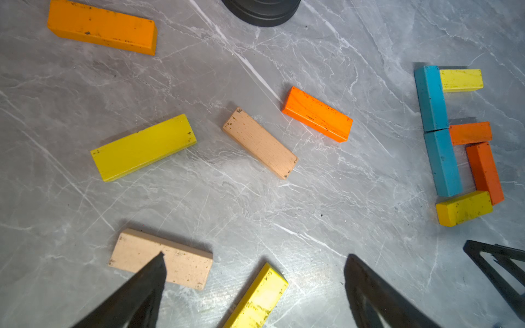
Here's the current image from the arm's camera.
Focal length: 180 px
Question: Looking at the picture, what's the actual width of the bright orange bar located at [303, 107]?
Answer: 3.2 centimetres or so.

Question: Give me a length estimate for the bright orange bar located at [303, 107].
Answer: 8.9 centimetres.

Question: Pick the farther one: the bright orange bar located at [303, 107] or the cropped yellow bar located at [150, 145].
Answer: It would be the bright orange bar.

